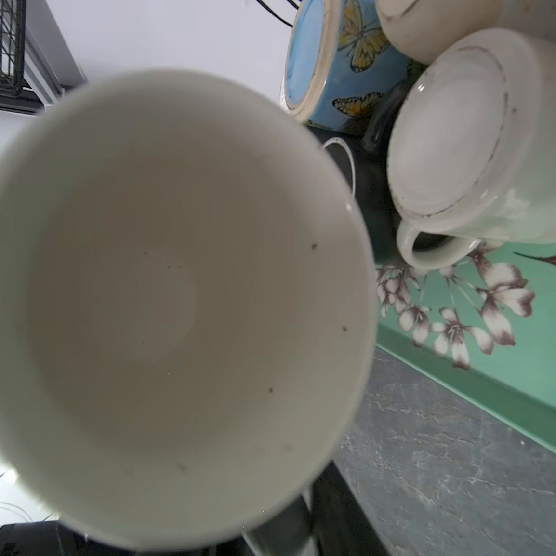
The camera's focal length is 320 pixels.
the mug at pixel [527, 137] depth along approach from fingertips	6.9 centimeters
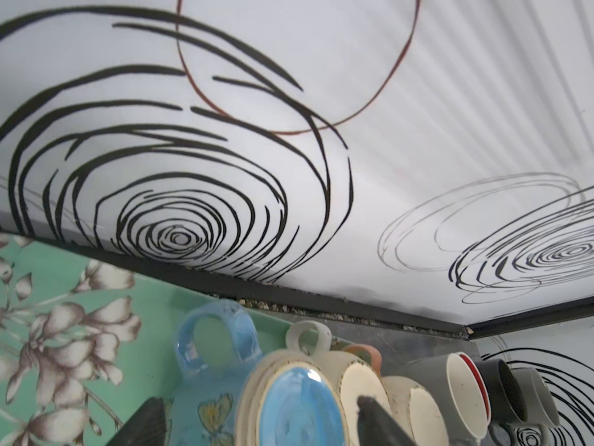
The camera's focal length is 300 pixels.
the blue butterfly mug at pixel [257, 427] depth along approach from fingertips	2.9 centimeters
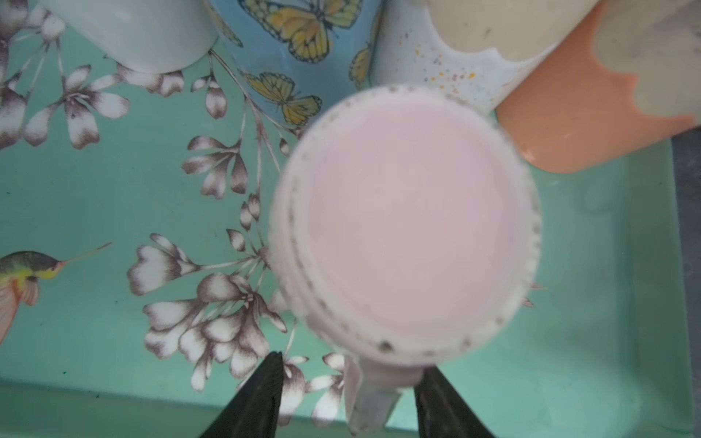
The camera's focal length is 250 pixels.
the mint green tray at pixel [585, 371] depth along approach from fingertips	3.3 centimeters
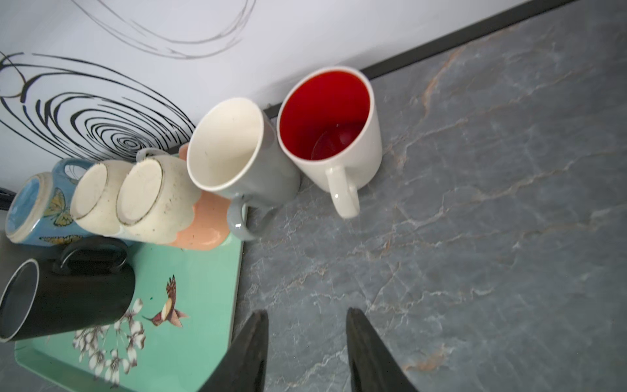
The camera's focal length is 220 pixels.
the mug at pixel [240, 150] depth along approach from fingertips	15.9 centimeters
